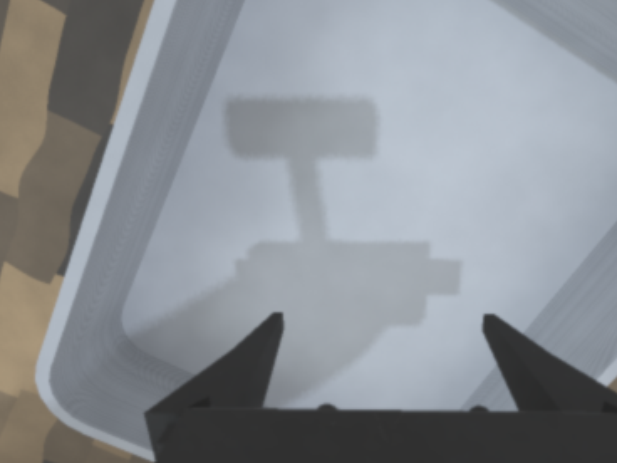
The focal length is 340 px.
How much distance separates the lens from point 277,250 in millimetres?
214

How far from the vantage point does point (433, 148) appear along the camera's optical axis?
17.8cm

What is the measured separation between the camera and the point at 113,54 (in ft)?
0.63

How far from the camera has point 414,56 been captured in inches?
6.44

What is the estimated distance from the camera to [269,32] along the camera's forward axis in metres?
0.17

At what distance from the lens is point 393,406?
0.24 metres

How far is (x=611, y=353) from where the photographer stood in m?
0.15

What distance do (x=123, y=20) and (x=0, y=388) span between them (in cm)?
28.0

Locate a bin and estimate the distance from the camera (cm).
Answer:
(403, 158), 18.2 cm

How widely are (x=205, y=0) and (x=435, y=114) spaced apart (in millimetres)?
120

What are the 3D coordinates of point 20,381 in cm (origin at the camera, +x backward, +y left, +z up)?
(-28.4, 20.7, -10.9)

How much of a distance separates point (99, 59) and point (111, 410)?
7.73 inches

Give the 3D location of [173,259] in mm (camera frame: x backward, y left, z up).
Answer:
(-226, 82, -16)

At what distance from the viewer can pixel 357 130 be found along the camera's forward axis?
7.12 inches

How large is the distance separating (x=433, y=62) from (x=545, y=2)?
0.173 ft
